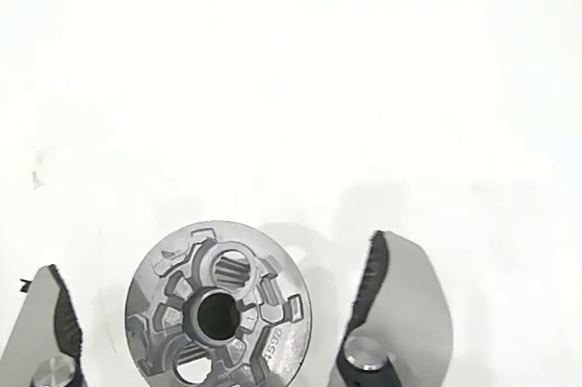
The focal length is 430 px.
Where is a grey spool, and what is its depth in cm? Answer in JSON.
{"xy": [217, 312], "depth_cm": 11.1}
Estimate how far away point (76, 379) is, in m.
0.089
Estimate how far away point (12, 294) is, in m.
0.214
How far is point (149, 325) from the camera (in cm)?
11.2
